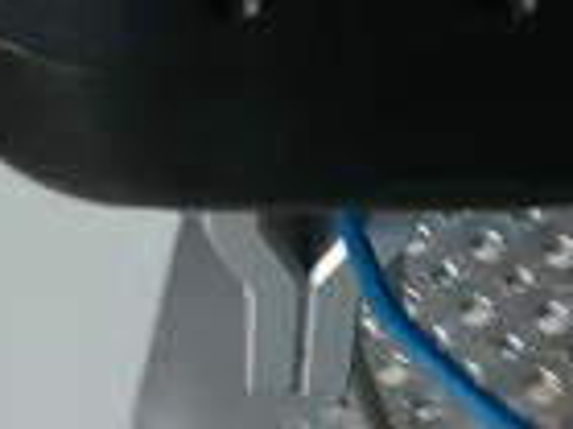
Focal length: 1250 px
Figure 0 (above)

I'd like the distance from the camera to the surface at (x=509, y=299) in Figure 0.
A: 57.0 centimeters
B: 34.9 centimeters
B
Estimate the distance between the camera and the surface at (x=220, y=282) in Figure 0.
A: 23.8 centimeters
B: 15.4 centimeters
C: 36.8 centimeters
C
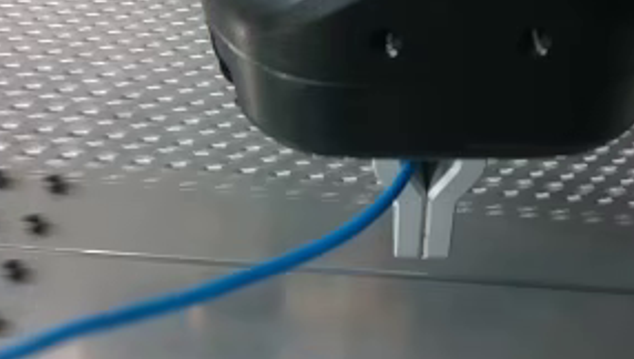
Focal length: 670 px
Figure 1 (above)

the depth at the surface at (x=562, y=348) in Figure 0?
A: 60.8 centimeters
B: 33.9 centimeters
B
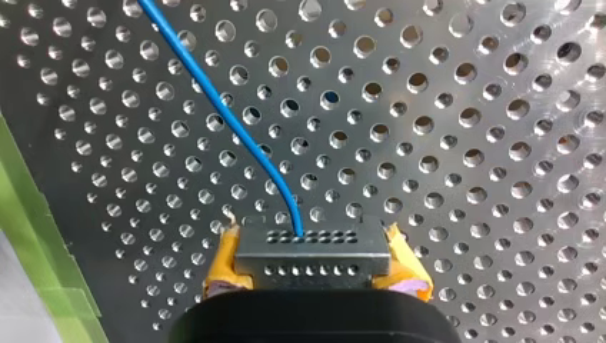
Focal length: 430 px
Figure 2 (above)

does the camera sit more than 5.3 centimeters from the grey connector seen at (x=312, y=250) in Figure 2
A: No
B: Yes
B
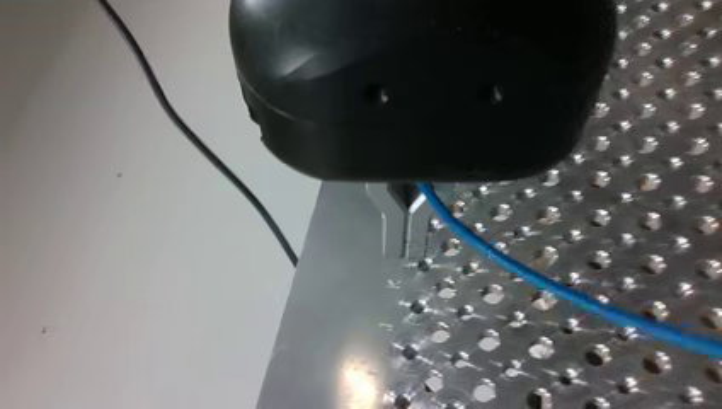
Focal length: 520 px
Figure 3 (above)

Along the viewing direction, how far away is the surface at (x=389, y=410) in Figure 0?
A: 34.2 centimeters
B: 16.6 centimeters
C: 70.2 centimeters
A
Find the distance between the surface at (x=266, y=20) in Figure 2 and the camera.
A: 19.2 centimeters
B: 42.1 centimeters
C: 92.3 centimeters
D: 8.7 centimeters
A
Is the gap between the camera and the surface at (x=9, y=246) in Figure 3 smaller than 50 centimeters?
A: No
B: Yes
A
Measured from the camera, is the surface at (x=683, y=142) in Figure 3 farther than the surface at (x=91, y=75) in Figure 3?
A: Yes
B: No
B
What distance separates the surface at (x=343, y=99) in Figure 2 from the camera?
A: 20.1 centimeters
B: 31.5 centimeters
A
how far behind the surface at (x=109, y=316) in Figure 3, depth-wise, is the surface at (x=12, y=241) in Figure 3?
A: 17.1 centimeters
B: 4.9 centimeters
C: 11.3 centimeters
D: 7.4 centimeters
A
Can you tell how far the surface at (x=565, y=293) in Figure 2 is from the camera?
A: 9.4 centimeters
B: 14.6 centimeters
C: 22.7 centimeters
C
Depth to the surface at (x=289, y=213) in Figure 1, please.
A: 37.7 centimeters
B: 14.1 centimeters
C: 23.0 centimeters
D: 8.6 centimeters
A
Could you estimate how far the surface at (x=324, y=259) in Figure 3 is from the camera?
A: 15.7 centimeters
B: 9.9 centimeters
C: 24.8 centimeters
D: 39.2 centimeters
C
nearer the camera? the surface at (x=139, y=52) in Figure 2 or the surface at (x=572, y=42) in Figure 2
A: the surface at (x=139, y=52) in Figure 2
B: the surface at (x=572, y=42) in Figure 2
B
